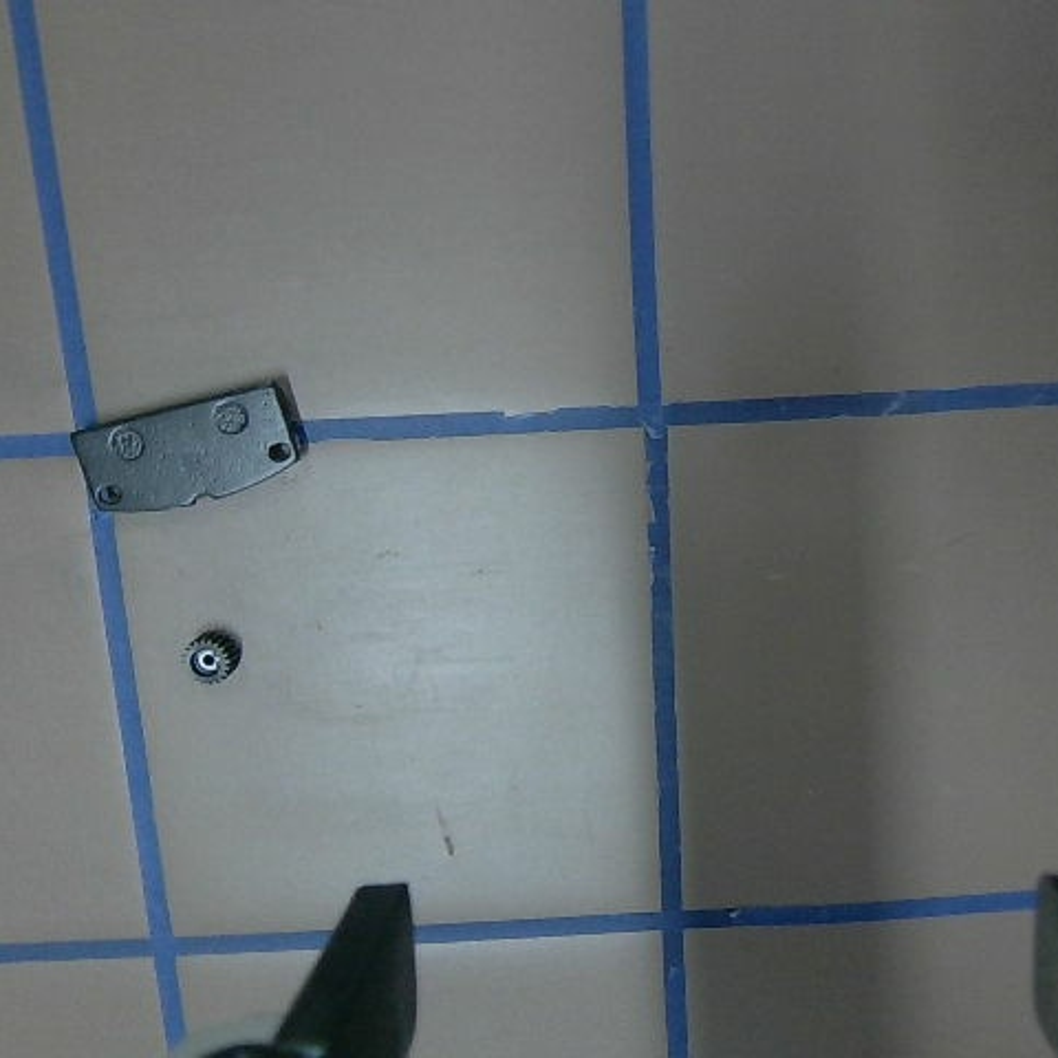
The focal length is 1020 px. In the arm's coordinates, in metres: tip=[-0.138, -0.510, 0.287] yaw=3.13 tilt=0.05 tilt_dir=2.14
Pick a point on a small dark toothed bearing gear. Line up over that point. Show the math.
Small dark toothed bearing gear: pixel (214, 655)
Spot straight below the gripper: (654, 563)
Gap right in the image ≈ -0.193 m
Gap up in the image ≈ -0.033 m
Image right, in the arm's axes = (cos(yaw), sin(yaw)) = (cos(3.13), sin(3.13)) = (-1.000, 0.012)
Image up, in the arm's axes = (-sin(yaw), cos(yaw)) = (-0.012, -1.000)
Move = gap right × image right + gap up × image up = -0.193 × (-1.000, 0.012) + (-0.033) × (-0.012, -1.000) = (0.193, 0.031) m
Goal = tip + move = (-0.138, -0.510) + (0.193, 0.031) = (0.055, -0.479) m
Distance to move = √(0.193² + 0.031²) = 0.195 m
Lined up before the move (within 0.02 m)? 0.195 ≥ 0.02, so no
